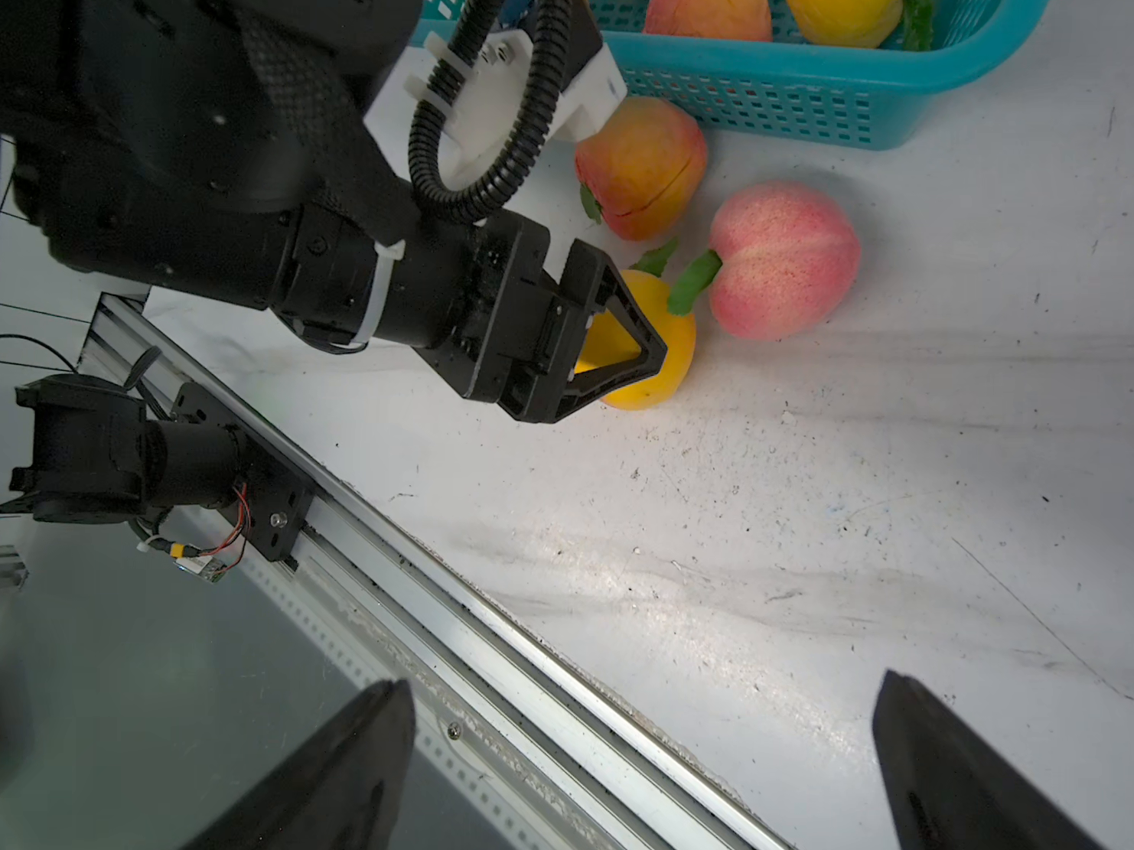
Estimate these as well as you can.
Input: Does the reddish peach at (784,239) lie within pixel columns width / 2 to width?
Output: Yes
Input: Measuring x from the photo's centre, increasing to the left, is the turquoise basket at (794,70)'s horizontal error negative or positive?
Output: Negative
